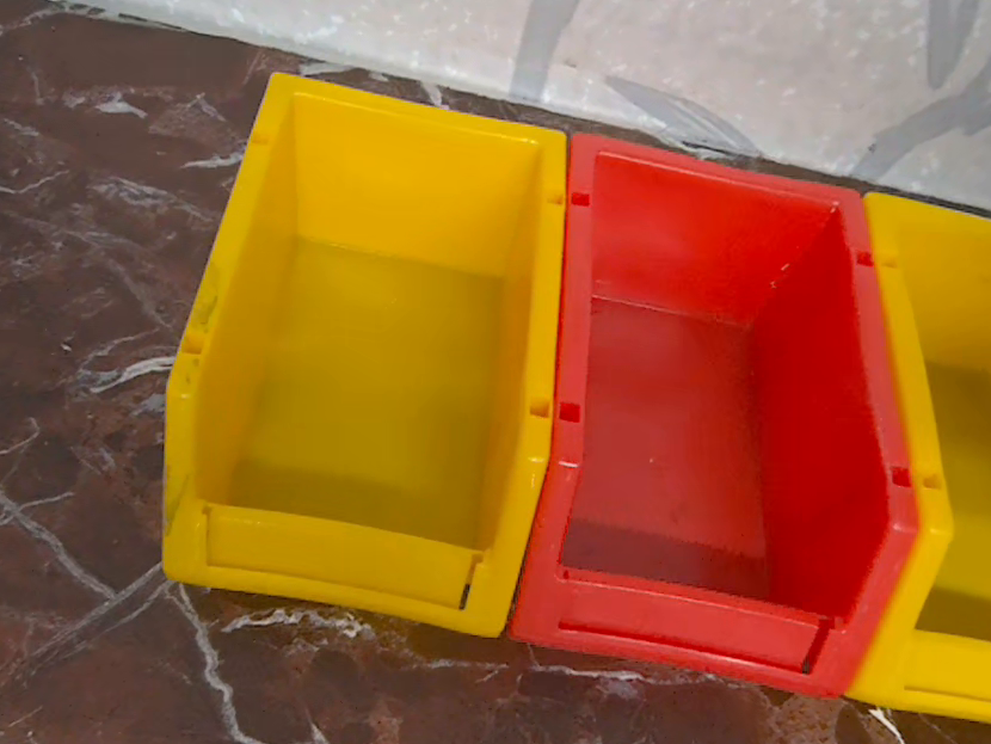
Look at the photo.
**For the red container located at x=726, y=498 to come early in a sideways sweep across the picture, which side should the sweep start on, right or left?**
Right.

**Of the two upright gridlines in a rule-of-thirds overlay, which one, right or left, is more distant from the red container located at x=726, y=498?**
Left.

